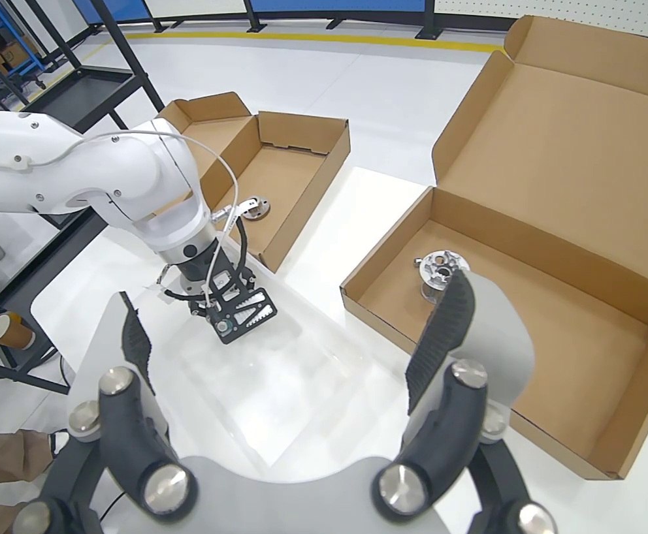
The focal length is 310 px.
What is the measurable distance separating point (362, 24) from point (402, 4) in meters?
0.331

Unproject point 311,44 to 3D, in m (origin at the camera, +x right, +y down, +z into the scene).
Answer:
(-0.081, -1.385, 1.904)

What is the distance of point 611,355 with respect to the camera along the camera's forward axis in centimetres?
36.8

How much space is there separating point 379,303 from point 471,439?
38.1 centimetres

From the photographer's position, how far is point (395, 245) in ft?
1.499

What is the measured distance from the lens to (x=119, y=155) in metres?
0.252

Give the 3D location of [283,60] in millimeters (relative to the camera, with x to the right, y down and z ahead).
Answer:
(-259, -1263, 1873)

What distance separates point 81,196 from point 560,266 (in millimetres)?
538

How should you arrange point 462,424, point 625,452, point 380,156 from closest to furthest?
point 462,424, point 625,452, point 380,156

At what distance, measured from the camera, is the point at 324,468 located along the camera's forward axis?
1.185 feet

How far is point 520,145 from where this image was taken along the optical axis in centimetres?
41.9

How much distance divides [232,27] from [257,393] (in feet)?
9.179

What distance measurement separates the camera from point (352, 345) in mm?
419

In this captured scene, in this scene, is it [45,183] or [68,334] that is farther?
[68,334]

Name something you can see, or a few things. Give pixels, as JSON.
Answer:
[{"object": "clear tray", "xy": [296, 373]}]

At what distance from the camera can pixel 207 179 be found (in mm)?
581

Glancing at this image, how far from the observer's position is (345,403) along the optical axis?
39.2 centimetres

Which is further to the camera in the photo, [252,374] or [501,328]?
[252,374]
